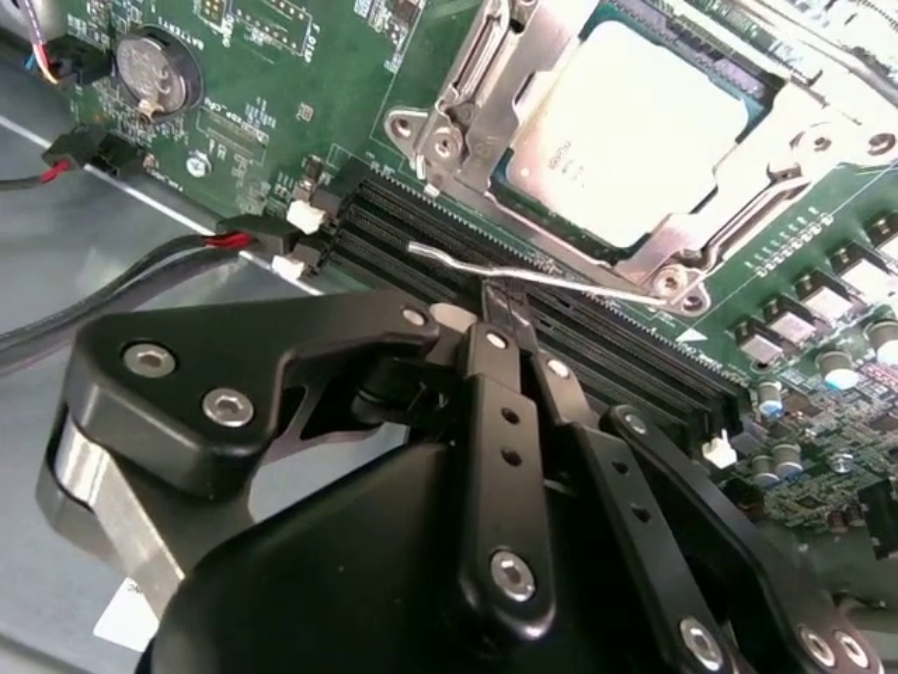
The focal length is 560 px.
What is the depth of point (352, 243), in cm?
16.9
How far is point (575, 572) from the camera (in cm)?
7.7
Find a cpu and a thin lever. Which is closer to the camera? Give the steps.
Cpu: at (639, 134), depth: about 12.2 cm
Thin lever: at (533, 274), depth: about 16.1 cm
Comparison: 12.2 < 16.1
Closer to the camera: cpu
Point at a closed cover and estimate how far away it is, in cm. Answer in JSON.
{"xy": [463, 106], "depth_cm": 13.2}
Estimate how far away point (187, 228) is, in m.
0.178
